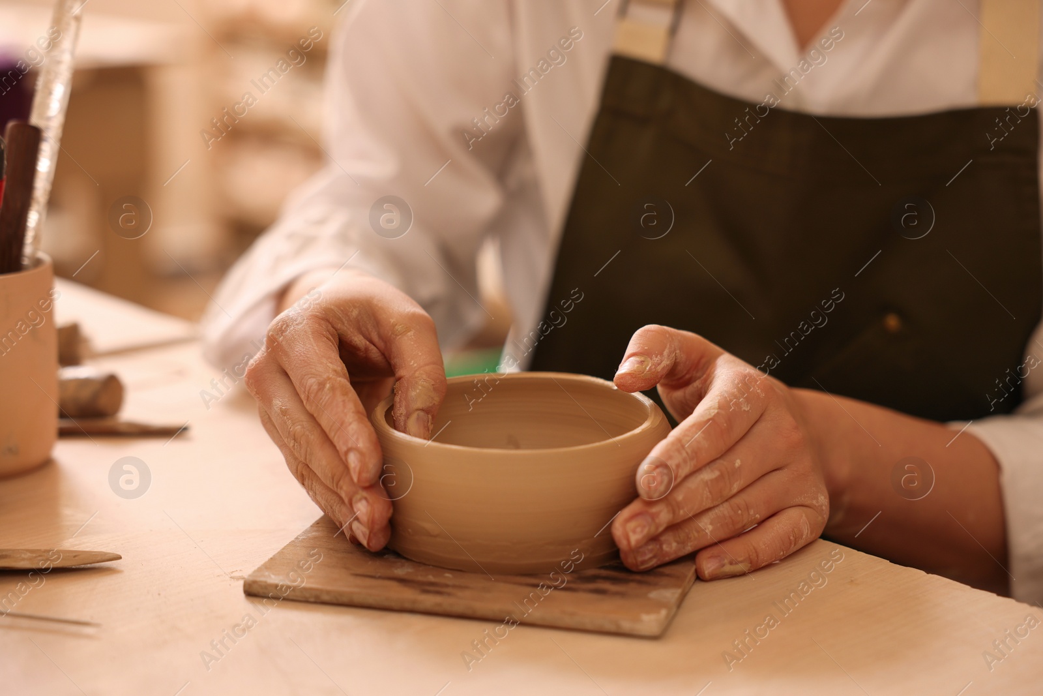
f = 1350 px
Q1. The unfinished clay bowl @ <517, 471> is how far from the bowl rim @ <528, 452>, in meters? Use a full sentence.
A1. The actual distance between the bowl rim @ <528, 452> and the unfinished clay bowl @ <517, 471> is close to 0.010 meters.

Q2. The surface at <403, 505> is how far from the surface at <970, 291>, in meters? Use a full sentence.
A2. The actual distance between the surface at <970, 291> and the surface at <403, 505> is close to 0.421 meters.

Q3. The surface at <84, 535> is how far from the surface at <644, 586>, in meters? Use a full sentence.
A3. The actual distance between the surface at <644, 586> and the surface at <84, 535> is close to 0.280 meters.

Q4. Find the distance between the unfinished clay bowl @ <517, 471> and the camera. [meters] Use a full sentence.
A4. The unfinished clay bowl @ <517, 471> appears at a camera distance of 0.603 meters.

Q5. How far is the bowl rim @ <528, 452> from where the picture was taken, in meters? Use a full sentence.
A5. The distance between the lens and the bowl rim @ <528, 452> is 0.603 meters.

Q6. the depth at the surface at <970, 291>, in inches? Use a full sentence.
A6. The camera sees the surface at <970, 291> at a depth of 33.7 inches.

